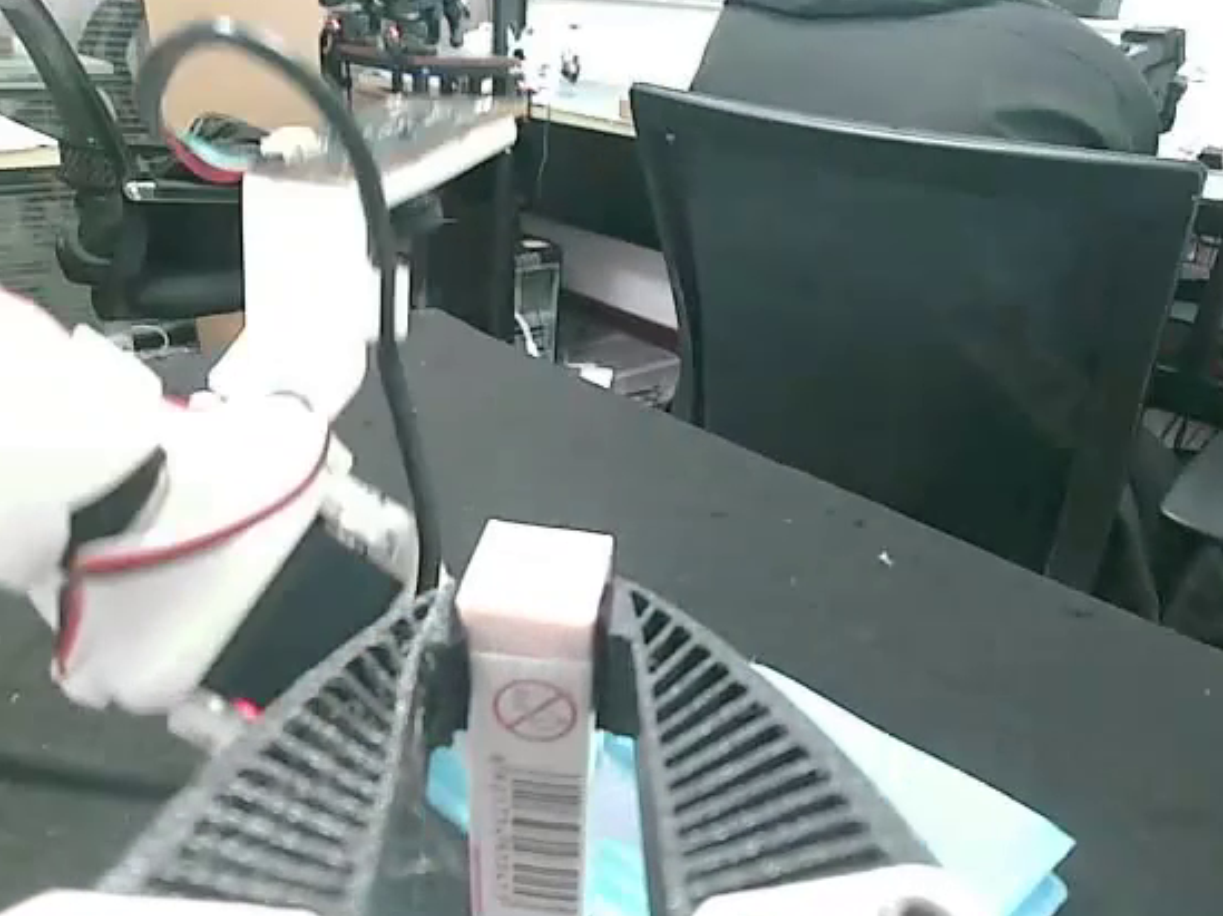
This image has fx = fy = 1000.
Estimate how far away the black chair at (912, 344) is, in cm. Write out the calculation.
Physical span ≈ 35.2 cm
Edges: (681, 311), (1148, 378)
Span in the image = √((1148 - 681)² + (378 - 311)²) = 472 px
Depth = focal length · physical span / span in the image = 1000 · 35.2 / 472 = 74.6 cm
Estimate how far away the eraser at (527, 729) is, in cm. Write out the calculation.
Physical span ≈ 1.6 cm
Edges: (469, 725), (594, 735)
Span in the image = √((594 - 469)² + (735 - 725)²) = 125 px
Depth = focal length · physical span / span in the image = 1000 · 1.6 / 125 = 12.8 cm
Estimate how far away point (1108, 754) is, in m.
0.367
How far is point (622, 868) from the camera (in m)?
0.291
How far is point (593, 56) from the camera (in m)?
2.441
